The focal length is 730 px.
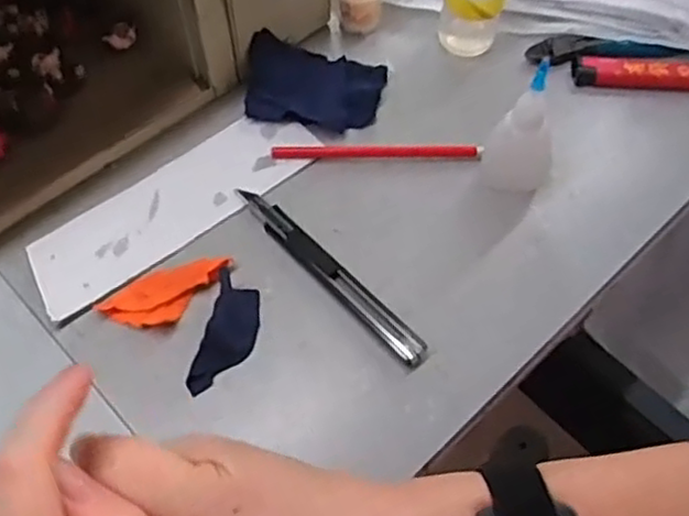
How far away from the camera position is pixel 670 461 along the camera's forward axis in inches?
10.76

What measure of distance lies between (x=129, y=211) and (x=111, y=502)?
230 mm

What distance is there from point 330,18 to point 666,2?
0.744 feet

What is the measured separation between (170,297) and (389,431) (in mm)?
136

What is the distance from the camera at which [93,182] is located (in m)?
0.44

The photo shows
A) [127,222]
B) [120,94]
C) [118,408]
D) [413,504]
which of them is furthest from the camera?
[120,94]

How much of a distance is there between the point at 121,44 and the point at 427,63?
20.1 centimetres

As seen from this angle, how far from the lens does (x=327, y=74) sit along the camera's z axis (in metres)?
0.48

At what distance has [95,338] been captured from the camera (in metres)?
0.38

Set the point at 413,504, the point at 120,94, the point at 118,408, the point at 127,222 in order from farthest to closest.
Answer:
the point at 120,94
the point at 127,222
the point at 118,408
the point at 413,504

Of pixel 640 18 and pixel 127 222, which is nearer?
pixel 127 222

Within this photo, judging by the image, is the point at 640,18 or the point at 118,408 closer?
the point at 118,408

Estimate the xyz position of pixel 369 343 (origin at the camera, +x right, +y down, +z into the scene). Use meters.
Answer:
(0.013, 0.046, 0.384)

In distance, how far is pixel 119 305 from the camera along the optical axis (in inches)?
15.36

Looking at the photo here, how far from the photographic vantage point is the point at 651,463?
0.27 metres

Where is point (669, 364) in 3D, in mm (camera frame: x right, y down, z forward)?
(262, 87, 593)

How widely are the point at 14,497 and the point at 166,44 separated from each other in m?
0.34

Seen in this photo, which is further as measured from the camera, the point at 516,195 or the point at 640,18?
the point at 640,18

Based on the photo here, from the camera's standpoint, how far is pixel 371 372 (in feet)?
1.24

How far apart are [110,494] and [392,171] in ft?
0.89

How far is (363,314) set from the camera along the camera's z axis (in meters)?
0.39

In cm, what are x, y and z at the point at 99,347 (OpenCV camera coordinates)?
(-12.9, 4.7, 38.2)

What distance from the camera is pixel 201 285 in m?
0.40
